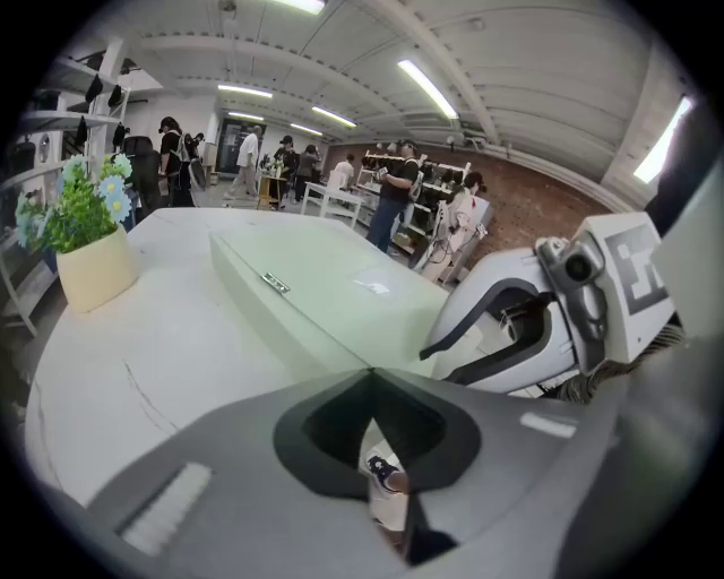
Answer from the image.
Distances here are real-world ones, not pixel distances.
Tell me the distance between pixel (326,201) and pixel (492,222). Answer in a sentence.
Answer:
In the real scene, pixel (326,201) and pixel (492,222) are separated by 2.85 m, point to point.
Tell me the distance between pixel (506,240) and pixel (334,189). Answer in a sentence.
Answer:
In the real scene, pixel (506,240) and pixel (334,189) are separated by 2.91 m, point to point.
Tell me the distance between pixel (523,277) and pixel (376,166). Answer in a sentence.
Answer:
In the real scene, pixel (523,277) and pixel (376,166) are separated by 4.73 m, point to point.
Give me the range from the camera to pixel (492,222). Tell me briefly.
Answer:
In camera coordinates, pixel (492,222) has a depth of 2.55 m.
